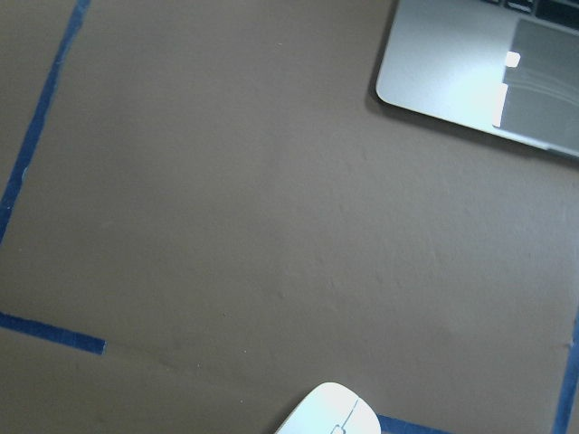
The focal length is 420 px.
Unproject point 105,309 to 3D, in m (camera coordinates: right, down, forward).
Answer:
(-0.120, 0.059, 0.274)

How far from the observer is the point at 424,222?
289 millimetres

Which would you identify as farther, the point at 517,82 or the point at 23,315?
the point at 517,82

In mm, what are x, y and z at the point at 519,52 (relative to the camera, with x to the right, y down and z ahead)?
(164, -119, 299)

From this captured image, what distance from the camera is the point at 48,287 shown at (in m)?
0.273

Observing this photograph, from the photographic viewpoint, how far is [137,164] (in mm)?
284

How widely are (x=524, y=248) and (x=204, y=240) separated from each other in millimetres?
219

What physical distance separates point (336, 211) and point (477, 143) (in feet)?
0.365

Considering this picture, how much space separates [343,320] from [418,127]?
0.472 ft

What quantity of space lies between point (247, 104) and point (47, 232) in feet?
0.519

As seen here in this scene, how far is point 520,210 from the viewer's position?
292 mm

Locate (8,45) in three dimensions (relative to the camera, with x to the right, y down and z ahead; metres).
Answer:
(-0.194, -0.120, 0.288)

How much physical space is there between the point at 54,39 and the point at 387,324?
300mm

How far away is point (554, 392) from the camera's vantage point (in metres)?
0.281

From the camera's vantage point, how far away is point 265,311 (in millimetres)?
279

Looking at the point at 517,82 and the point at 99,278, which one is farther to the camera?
the point at 517,82

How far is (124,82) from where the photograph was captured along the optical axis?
0.289m

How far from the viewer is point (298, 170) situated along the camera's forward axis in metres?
0.288

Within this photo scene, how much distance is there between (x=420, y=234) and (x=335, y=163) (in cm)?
7.6

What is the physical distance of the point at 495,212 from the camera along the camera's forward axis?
29.1 centimetres
